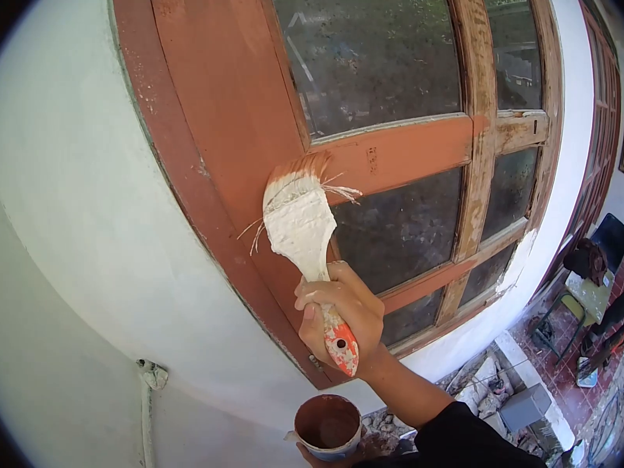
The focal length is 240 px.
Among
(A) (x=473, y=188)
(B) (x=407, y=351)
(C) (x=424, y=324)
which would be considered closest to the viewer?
(A) (x=473, y=188)

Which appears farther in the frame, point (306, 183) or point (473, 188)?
point (473, 188)

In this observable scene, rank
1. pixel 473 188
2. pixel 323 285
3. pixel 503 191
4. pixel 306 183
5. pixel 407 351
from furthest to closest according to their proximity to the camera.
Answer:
pixel 407 351, pixel 503 191, pixel 473 188, pixel 306 183, pixel 323 285

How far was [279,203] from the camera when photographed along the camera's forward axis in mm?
226

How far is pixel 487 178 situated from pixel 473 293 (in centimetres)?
39.7

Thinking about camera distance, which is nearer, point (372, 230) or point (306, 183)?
point (306, 183)

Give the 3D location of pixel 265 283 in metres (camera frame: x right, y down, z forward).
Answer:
(-0.064, 0.067, 0.317)

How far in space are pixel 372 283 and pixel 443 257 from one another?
0.155 m

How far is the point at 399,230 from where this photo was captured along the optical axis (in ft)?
1.099

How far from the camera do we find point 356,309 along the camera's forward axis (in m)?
0.182

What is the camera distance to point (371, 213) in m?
0.310

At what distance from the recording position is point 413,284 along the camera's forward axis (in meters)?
0.406

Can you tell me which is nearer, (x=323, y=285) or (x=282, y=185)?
(x=323, y=285)

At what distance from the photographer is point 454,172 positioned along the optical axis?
0.304m

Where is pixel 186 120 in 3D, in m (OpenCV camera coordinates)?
(-0.117, -0.105, 0.181)

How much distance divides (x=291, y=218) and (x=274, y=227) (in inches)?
0.75

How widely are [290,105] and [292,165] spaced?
0.198 ft

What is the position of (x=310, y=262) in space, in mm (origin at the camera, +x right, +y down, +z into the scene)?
(-1, 25, 204)

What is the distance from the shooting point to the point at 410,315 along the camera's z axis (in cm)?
49.3

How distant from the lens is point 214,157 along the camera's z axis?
0.209 meters

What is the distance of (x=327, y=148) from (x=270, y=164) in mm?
59

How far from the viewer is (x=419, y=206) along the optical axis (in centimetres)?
32.1

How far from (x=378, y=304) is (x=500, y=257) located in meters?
0.526
